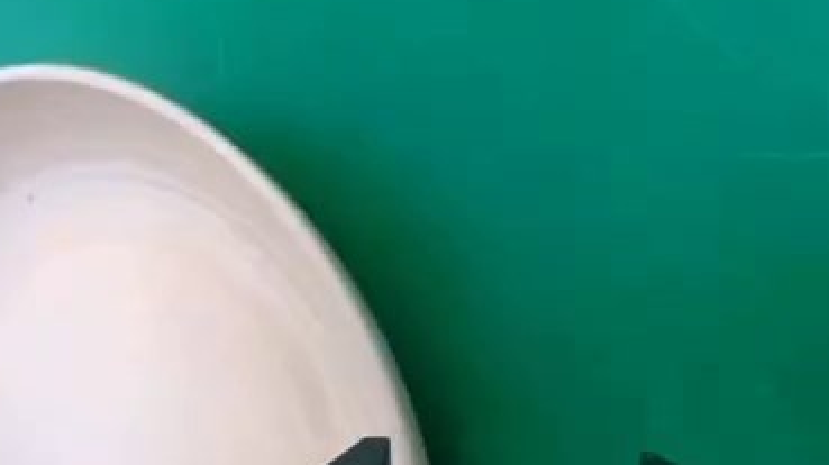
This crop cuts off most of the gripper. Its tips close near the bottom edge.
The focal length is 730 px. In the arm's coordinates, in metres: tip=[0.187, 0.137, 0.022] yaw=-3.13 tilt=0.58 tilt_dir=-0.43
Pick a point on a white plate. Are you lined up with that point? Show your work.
White plate: at (95, 360)
Going straight down, the gripper lands at: (562, 427)
Offset right in the picture ≈ -0.116 m
Offset up in the picture ≈ 0.004 m
Picture right, in the arm's axes = (cos(yaw), sin(yaw)) = (cos(-3.13), sin(-3.13)) = (-1.000, -0.012)
Picture up, in the arm's axes = (-sin(yaw), cos(yaw)) = (0.012, -1.000)
Move = offset right * picture right + offset up * picture up = -0.116 * (-1.000, -0.012) + 0.004 * (0.012, -1.000) = (0.116, -0.003) m
Goal = tip + move = (0.187, 0.137) + (0.116, -0.003) = (0.303, 0.134) m
Length of the move = sqrt(0.116^2 + (-0.003)^2) = 0.116 m
Lined up (within 0.02 m)? 0.116 >= 0.02, so no
